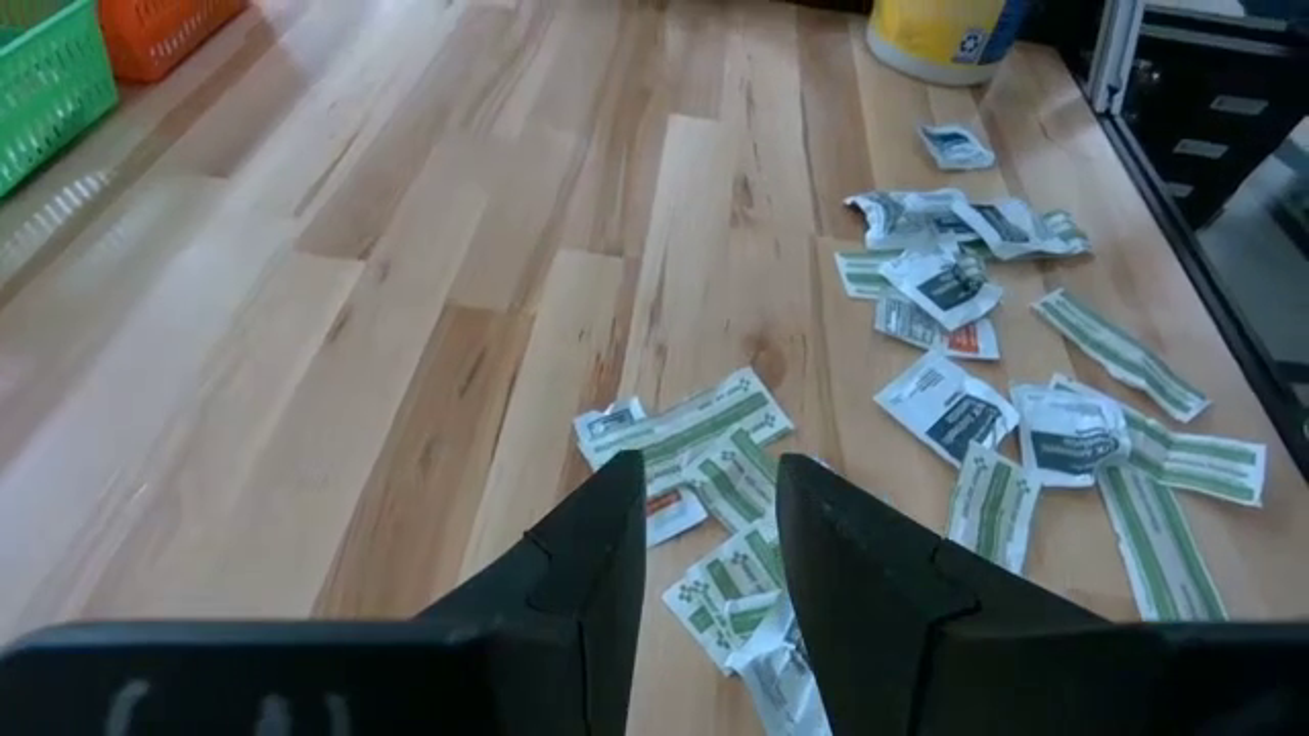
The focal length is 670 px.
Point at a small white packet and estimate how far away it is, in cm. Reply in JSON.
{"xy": [948, 407], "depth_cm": 29.7}
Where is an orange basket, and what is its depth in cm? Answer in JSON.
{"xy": [144, 54], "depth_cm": 37.3}
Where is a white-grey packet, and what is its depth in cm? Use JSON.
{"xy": [962, 154], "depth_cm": 43.0}
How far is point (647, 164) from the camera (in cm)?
39.1
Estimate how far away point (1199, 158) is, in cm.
60.6
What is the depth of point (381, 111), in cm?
39.8
